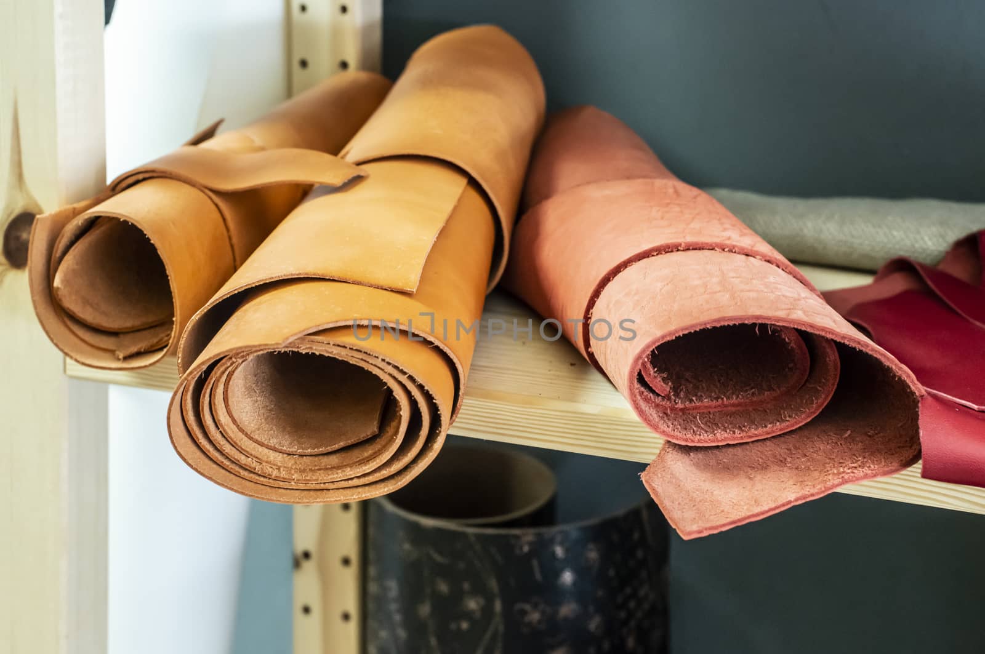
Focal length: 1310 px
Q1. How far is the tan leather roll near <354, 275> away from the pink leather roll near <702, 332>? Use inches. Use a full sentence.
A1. Going straight from the tan leather roll near <354, 275> to the pink leather roll near <702, 332> covers 8.8 inches.

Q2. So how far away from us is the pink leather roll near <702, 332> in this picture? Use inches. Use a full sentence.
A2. The camera is separated from the pink leather roll near <702, 332> by 31.3 inches.

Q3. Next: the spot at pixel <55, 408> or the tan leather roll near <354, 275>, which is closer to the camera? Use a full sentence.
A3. When the spot at pixel <55, 408> and the tan leather roll near <354, 275> are compared by distance to the camera, the closer is the tan leather roll near <354, 275>.

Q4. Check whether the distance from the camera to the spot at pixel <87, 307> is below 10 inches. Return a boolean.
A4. False

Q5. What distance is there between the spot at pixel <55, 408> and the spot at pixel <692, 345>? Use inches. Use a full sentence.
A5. The segment joining the spot at pixel <55, 408> and the spot at pixel <692, 345> has a length of 16.9 inches.

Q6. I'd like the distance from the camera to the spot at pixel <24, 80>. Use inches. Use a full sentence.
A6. Looking through the camera, the spot at pixel <24, 80> is about 33.1 inches away.

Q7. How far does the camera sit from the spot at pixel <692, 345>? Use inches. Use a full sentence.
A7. From where the picture was taken, the spot at pixel <692, 345> is about 31.1 inches away.

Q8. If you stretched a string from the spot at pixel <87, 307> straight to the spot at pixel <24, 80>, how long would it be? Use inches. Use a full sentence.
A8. The real-world distance between the spot at pixel <87, 307> and the spot at pixel <24, 80> is approximately 6.3 inches.

